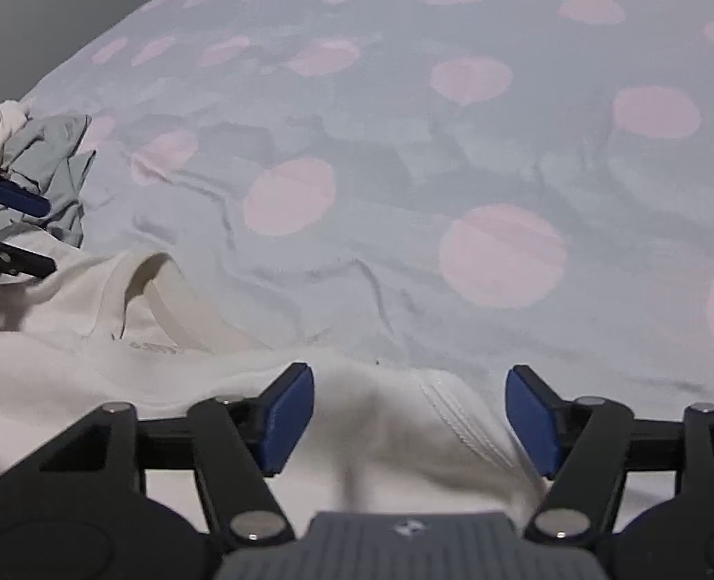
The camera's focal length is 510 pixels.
- the surface at column 568, row 19 farther than the surface at column 360, row 453 by: 0.24 m
- the surface at column 705, row 282 camera distance: 0.23 m
- range to the white T-shirt at column 40, row 373: 0.22 m
- farther item, the bed sheet at column 490, row 96 vs the grey garment at column 49, row 174: The grey garment
- deeper object, the surface at column 409, row 466 vs the surface at column 432, row 179: The surface at column 432, row 179
- the surface at column 254, row 98 depth estimate: 0.44 m
- camera range to the surface at column 30, row 175: 0.44 m
- distance the bed sheet at column 490, row 96 to the white T-shirt at column 40, row 373: 0.35 m
